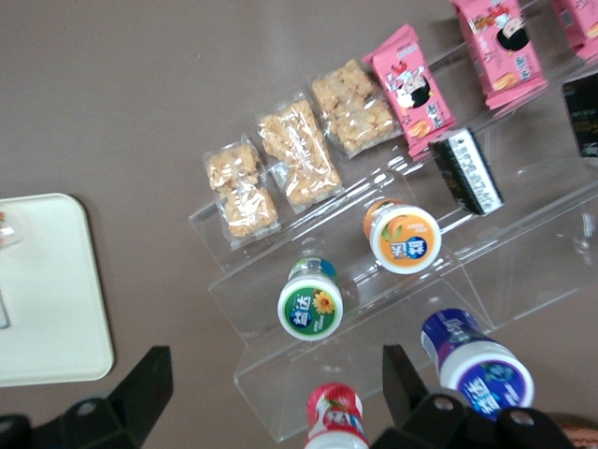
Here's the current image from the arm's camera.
With the gripper as reference, the small black packet near (462, 163) sits to the right.
The small black packet near (462, 163) lies at roughly 0.30 meters from the camera.
Going by the hand-eye camera, the hand must shift toward the small black packet near (462, 163) up.
